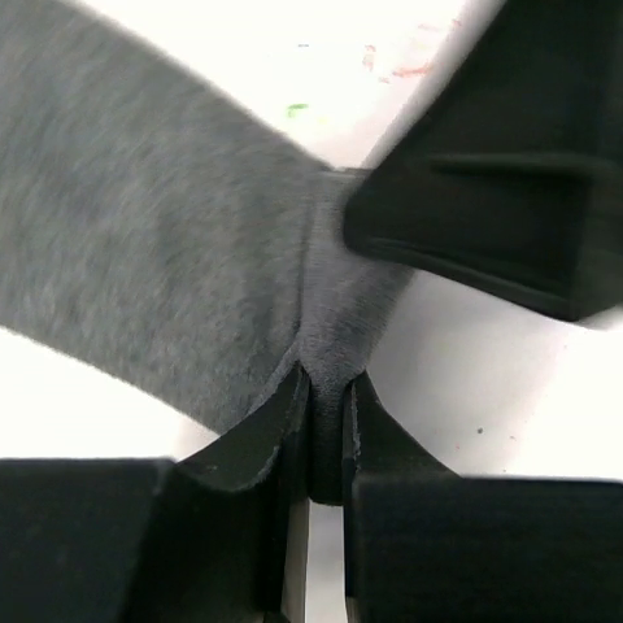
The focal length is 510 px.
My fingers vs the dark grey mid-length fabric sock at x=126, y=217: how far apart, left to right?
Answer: 2.4 inches left.
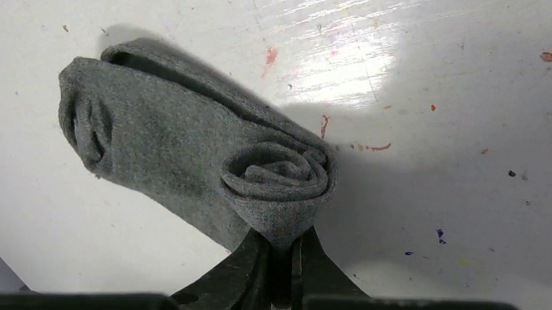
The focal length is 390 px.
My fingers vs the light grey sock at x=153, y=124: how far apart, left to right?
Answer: 2.1 inches left.
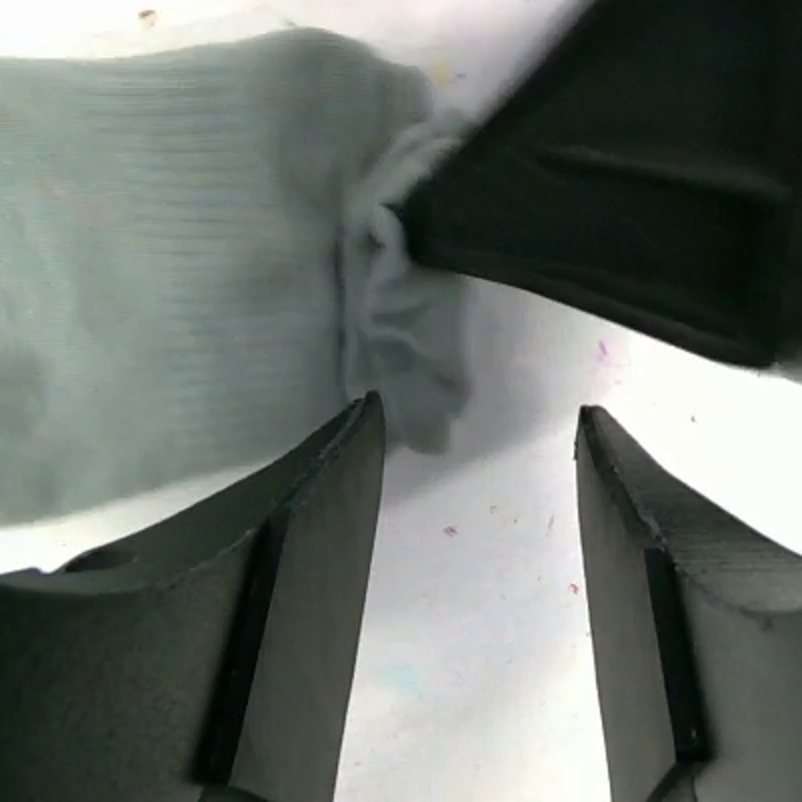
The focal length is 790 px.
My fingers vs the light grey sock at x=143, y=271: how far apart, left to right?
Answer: 2.5 inches left.
